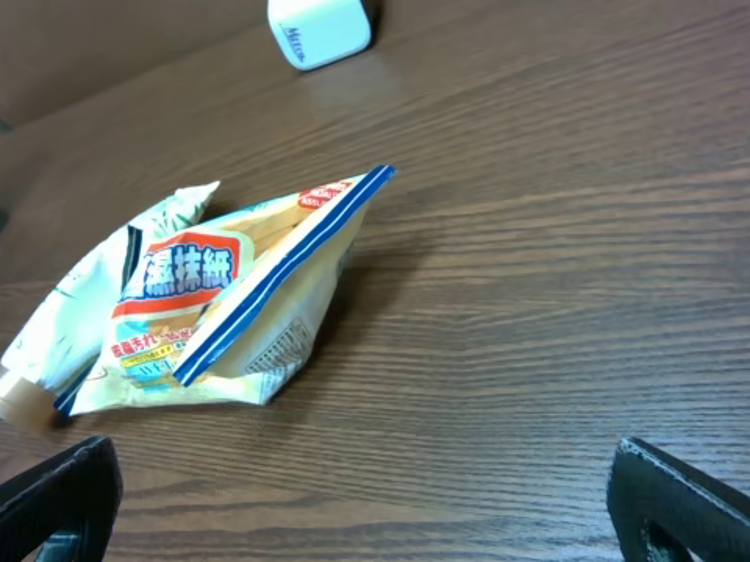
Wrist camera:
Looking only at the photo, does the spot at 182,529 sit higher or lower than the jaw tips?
Lower.
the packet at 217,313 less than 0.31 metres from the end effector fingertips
Yep.
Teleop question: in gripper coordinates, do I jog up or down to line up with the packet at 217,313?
Down.
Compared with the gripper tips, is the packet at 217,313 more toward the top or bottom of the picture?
Top.
